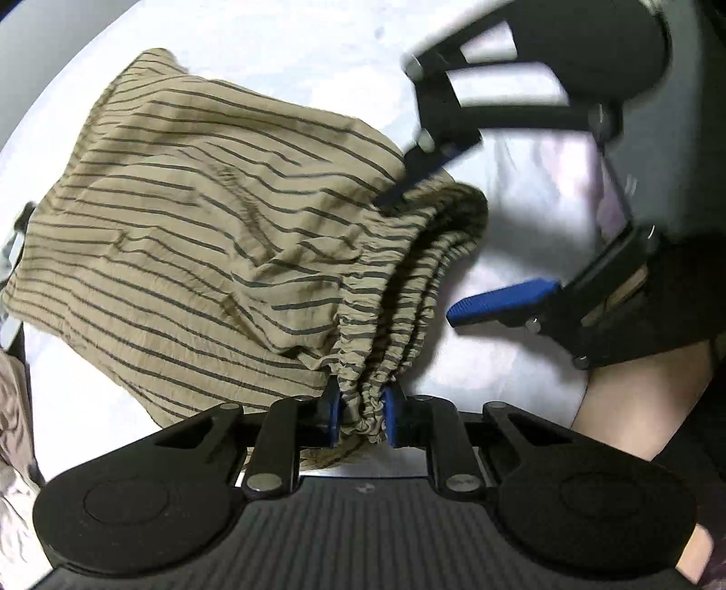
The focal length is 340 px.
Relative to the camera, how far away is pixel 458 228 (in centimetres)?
15.8

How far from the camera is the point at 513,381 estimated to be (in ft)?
0.528

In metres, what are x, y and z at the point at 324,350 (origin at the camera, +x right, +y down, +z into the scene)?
(-0.018, 0.021, 0.142)

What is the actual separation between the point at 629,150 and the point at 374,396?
0.420 feet

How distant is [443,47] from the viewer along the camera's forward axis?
0.307 feet

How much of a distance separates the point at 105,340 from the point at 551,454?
0.223m

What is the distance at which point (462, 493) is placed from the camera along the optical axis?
5.4cm

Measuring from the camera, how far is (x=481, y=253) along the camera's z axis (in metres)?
0.184

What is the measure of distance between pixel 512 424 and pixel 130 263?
21.2 centimetres

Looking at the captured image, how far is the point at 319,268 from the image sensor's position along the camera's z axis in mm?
150

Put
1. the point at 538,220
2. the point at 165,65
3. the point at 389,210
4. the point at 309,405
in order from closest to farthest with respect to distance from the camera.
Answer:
the point at 309,405, the point at 389,210, the point at 538,220, the point at 165,65

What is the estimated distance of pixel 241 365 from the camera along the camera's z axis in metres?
0.152

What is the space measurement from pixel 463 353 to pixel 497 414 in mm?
87

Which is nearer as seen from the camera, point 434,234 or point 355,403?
point 355,403

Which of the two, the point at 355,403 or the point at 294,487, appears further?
the point at 355,403

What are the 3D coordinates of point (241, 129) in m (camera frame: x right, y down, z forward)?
(-0.081, -0.112, 0.186)

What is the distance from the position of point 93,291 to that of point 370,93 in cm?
24.0

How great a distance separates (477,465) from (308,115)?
0.621ft

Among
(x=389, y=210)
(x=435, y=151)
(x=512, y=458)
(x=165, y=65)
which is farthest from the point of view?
(x=165, y=65)

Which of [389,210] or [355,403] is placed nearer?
[355,403]

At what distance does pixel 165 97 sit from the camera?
0.172 m

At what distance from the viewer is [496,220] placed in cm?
18.8

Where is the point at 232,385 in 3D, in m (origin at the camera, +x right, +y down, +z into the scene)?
(-0.066, 0.041, 0.150)
